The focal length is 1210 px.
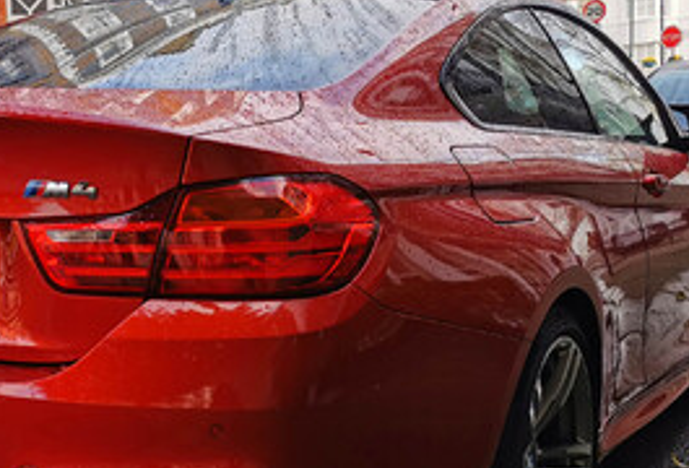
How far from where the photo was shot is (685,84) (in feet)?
30.3

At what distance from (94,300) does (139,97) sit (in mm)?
438

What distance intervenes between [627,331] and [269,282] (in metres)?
1.62

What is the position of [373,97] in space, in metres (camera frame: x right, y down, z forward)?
(0.05, -0.27, 2.42)

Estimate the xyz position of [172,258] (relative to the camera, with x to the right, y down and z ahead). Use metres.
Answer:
(-0.28, 0.04, 1.95)

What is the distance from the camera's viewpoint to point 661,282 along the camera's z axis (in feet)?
11.9

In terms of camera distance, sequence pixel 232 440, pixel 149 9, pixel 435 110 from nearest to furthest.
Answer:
1. pixel 232 440
2. pixel 435 110
3. pixel 149 9

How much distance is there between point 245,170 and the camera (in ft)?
6.47

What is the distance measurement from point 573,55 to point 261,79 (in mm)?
1478

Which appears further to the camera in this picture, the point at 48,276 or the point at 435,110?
the point at 435,110

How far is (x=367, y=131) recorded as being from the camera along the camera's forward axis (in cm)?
226

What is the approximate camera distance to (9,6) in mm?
20200

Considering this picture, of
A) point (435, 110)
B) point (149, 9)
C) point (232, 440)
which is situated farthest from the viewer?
point (149, 9)

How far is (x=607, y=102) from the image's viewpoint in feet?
12.4

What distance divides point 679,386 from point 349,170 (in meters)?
2.29

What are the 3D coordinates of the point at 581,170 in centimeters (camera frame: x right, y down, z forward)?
(58, -16, 305)

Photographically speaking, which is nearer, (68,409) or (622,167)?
(68,409)

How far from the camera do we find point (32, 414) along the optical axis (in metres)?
1.94

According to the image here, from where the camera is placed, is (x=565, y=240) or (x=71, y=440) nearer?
(x=71, y=440)

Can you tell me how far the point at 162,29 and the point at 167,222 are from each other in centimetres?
104

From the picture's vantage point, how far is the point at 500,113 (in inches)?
114

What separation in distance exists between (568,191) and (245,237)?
47.5 inches

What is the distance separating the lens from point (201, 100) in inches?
86.7
